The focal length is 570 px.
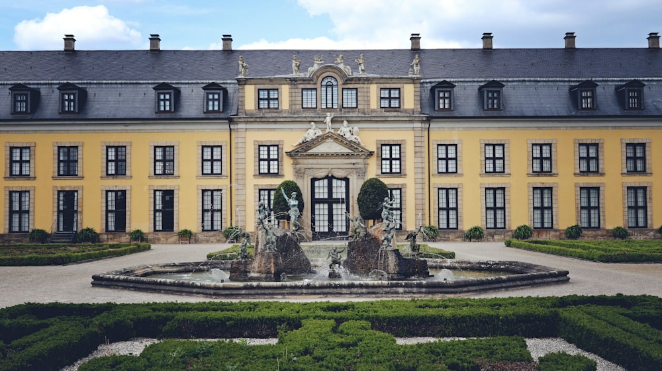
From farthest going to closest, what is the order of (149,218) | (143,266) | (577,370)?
(149,218), (143,266), (577,370)

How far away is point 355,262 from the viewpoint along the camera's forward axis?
1655cm

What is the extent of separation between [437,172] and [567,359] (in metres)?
28.4

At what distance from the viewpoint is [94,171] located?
35.5 m

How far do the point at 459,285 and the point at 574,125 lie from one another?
1032 inches

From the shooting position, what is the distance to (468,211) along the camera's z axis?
3531cm

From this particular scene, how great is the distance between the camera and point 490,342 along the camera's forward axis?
8.55 metres

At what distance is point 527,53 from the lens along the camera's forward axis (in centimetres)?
4003

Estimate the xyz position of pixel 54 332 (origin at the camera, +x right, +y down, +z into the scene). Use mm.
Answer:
(-4368, 2323, 8953)

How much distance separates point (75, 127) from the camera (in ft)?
116

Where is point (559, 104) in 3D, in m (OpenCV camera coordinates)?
(14.63, -5.22, 36.34)

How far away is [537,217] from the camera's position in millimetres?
35531

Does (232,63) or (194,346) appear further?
(232,63)

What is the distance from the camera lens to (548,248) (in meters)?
24.8

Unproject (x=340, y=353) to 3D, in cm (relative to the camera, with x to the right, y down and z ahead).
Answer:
(13, 236, 796)

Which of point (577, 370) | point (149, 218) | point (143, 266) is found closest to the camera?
point (577, 370)

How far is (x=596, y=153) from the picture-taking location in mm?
35969

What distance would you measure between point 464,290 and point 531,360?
18.6 feet

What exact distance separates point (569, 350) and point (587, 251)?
14374mm

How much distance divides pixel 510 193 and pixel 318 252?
51.7ft

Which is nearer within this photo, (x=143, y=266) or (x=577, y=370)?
(x=577, y=370)

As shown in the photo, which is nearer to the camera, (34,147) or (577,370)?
(577,370)

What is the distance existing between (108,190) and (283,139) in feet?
37.5
